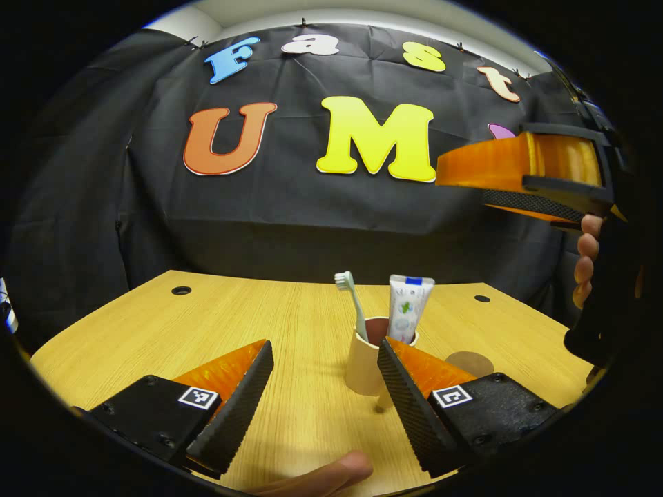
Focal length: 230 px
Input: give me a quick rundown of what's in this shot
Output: A handheld gripper's two orange and black jaws face a cup holding a toothbrush and a tube on a light wood-look table, with another similar gripper held at the right and colorful letters on a black backdrop behind.
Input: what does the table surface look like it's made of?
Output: It looks like light wood or a wood-grain laminate.
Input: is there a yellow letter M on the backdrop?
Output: Yes, there is.
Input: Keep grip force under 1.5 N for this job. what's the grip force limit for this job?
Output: The grip force has to stay under 1.5 N.
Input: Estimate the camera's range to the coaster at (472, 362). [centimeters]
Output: 24.7 cm.
